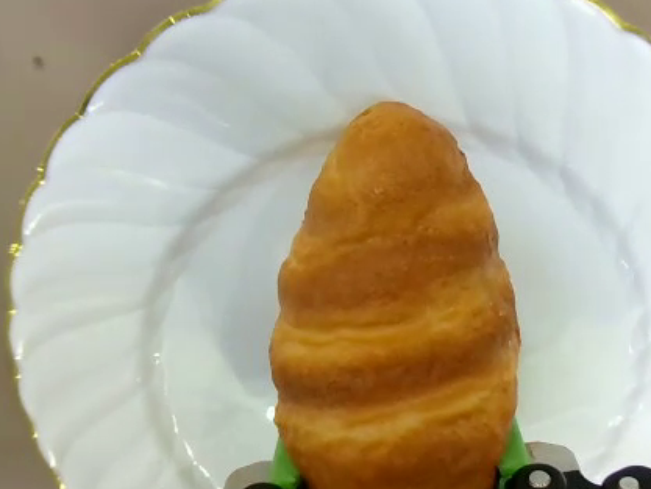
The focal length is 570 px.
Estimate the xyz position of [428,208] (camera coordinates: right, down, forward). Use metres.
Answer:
(0.020, -0.007, 0.110)

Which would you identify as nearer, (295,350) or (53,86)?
(295,350)

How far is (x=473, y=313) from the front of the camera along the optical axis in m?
0.109

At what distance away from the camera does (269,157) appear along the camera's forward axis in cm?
13.2

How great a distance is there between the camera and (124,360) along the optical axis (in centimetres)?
14.8

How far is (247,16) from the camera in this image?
118 mm

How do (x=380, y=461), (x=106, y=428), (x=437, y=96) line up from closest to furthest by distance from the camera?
(x=380, y=461), (x=437, y=96), (x=106, y=428)

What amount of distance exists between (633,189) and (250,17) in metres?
0.103

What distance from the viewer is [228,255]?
0.141 metres

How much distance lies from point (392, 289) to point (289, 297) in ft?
0.074

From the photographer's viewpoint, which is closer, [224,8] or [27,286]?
[224,8]

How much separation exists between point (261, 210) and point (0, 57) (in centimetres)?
8.6

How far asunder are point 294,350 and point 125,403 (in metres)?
0.068

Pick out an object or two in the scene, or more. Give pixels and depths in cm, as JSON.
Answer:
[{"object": "white plate", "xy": [149, 258], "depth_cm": 13.9}, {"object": "bread", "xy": [397, 319], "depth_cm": 10.9}]

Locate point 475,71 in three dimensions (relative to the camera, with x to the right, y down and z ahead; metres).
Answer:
(0.034, -0.040, 0.123)

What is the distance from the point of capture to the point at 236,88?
0.410ft

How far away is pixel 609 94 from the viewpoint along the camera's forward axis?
121 millimetres

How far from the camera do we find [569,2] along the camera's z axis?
113mm
